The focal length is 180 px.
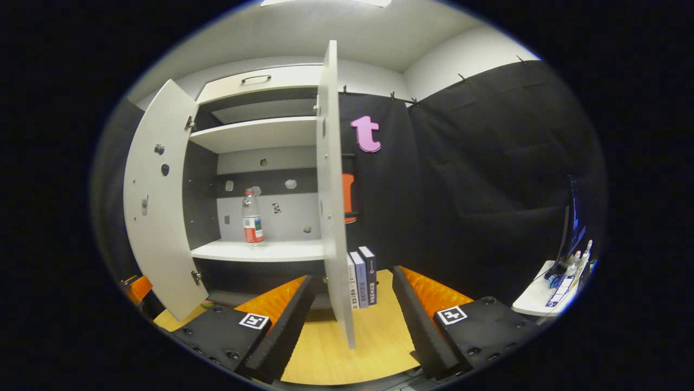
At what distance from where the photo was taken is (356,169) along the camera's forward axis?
1.02 metres

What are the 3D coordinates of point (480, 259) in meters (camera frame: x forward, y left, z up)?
(0.702, -0.742, -0.376)

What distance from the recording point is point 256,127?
0.48m

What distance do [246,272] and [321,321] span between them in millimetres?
451

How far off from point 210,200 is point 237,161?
24.4cm

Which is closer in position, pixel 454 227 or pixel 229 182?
pixel 229 182

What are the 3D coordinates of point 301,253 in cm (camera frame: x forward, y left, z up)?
(50.1, 14.4, -18.8)

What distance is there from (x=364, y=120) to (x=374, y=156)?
0.977 ft

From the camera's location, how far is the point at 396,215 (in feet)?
3.47

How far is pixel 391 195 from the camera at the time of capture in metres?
1.06

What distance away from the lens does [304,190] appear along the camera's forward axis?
0.75m

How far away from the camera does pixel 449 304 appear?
0.07 metres

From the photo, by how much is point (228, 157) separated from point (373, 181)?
0.83m

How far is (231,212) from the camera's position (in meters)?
0.67

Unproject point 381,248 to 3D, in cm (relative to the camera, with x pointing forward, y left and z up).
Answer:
(103.6, -21.3, -35.1)

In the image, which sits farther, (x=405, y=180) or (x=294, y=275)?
(x=405, y=180)

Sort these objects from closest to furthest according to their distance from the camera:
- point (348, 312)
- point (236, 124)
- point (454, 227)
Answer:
point (348, 312)
point (236, 124)
point (454, 227)

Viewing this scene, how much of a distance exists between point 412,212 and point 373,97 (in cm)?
100.3

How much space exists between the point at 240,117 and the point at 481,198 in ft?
4.24

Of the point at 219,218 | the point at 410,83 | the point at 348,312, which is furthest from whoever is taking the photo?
the point at 410,83

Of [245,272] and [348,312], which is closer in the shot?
[348,312]

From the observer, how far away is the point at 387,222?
3.435ft

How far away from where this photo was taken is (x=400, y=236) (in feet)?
3.47
